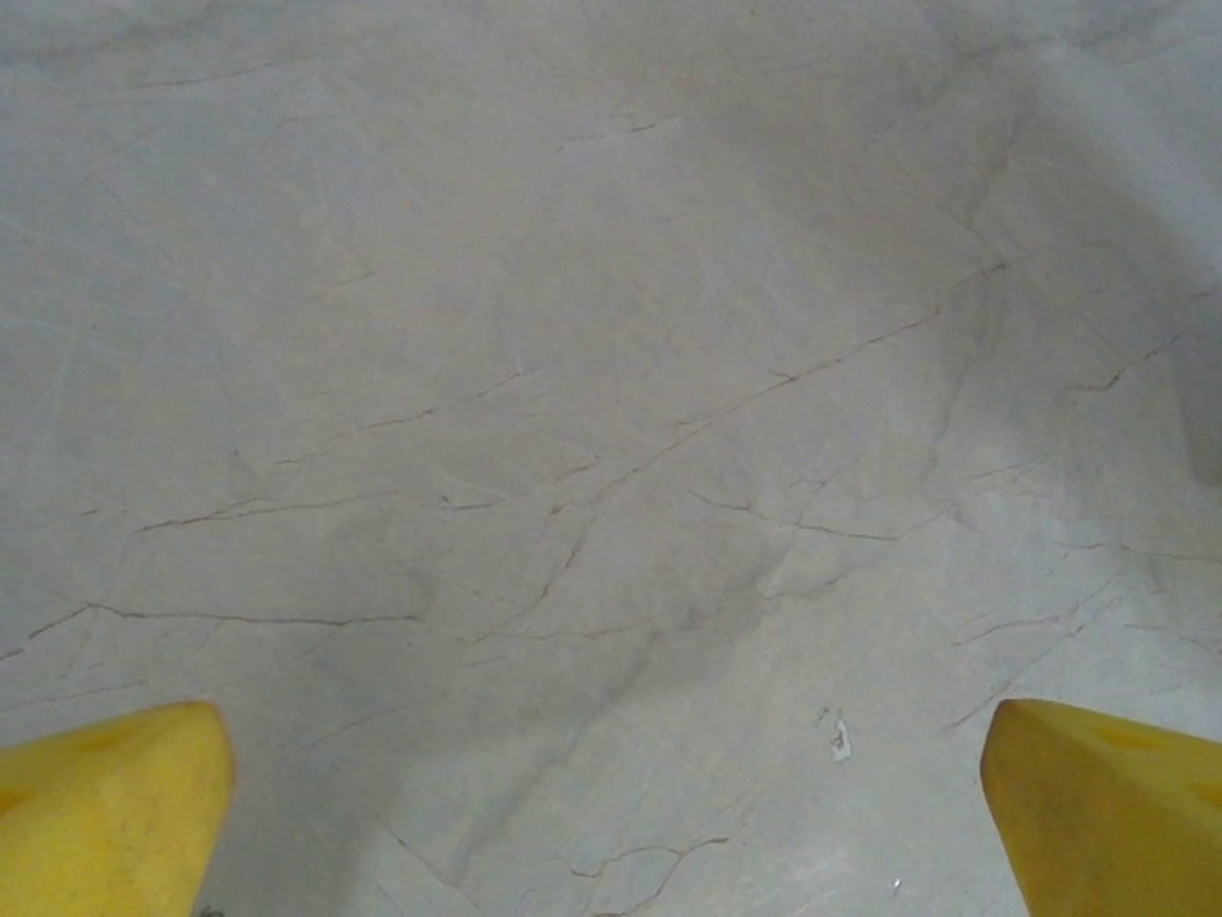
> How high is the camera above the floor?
The camera is at 16.2cm.
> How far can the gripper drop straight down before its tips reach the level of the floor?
The tips are 6.9cm up.
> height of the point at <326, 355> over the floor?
It's 0.0cm up.
